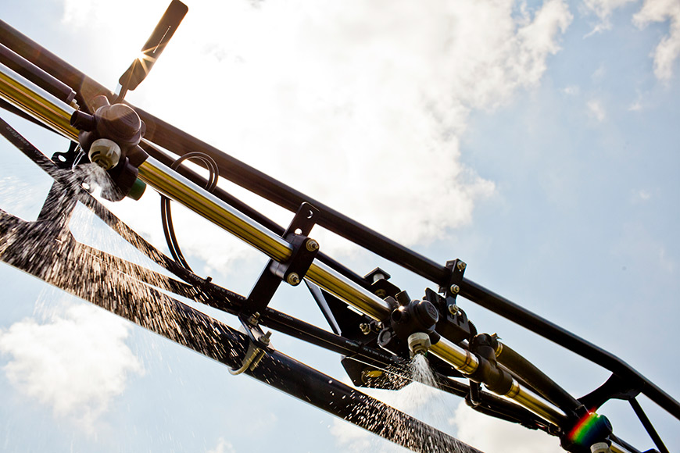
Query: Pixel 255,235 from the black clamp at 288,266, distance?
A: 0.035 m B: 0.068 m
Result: B: 0.068 m
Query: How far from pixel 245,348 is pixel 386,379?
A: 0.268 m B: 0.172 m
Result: A: 0.268 m
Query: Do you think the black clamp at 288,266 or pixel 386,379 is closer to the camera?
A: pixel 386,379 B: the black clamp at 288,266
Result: B: the black clamp at 288,266
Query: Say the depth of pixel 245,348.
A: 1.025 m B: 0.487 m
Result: A: 1.025 m
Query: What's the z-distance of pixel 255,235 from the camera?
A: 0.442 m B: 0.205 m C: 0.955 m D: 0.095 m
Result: C: 0.955 m
